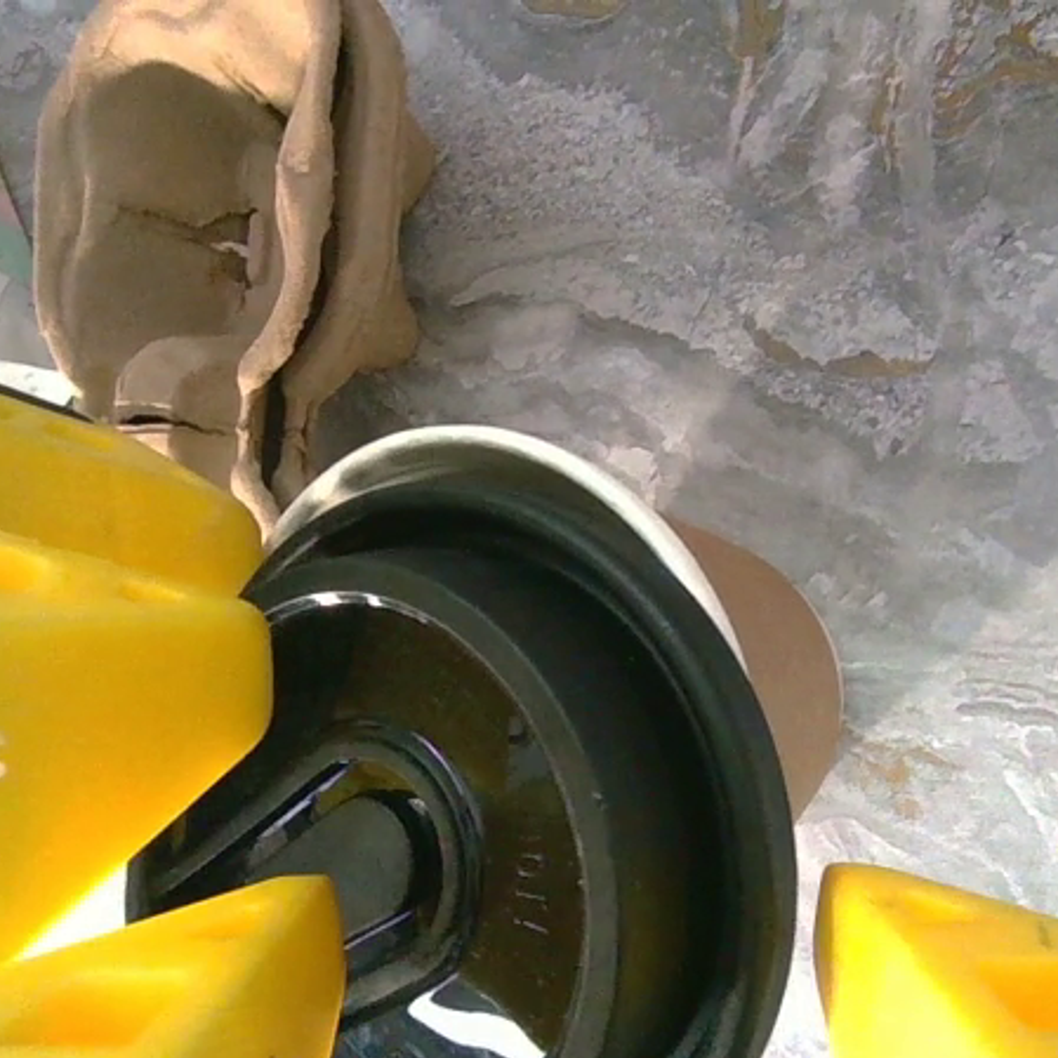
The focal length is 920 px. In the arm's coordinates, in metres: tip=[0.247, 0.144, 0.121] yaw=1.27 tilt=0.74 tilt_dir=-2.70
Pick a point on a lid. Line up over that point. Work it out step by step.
Lid: at (521, 781)
Going straight down, the gripper lands at: (579, 914)
Gap right in the image ≈ -0.003 m
Gap up in the image ≈ 0.014 m
Image right, in the arm's axes = (cos(yaw), sin(yaw)) = (cos(1.27), sin(1.27)) = (0.296, 0.955)
Image up, in the arm's axes = (-sin(yaw), cos(yaw)) = (-0.955, 0.296)
Move = gap right × image right + gap up × image up = -0.003 × (0.296, 0.955) + 0.014 × (-0.955, 0.296) = (-0.014, 0.001) m
Goal = tip + move = (0.247, 0.144) + (-0.014, 0.001) = (0.233, 0.145) m
Distance to move = √((-0.014)² + 0.001²) = 0.014 m
Lined up to begin with (within 0.02 m)? 0.014 < 0.02, so yes
